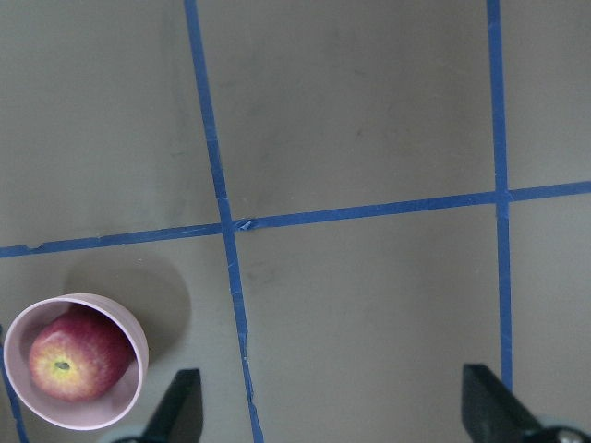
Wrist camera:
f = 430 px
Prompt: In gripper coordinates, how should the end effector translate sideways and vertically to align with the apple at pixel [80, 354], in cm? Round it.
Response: Aligning the claw with the apple at pixel [80, 354] in the gripper frame takes 18 centimetres to the left and 6 centimetres down.

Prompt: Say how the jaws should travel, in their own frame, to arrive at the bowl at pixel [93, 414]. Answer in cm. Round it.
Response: The fingertips will meet the bowl at pixel [93, 414] after a gripper-frame move of 19 centimetres to the left, 13 centimetres down and 20 centimetres forward.

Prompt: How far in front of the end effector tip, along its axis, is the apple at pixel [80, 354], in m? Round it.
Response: Counting only the direction the gripper points, the apple at pixel [80, 354] is ahead of the jaw tips by 0.17 metres.

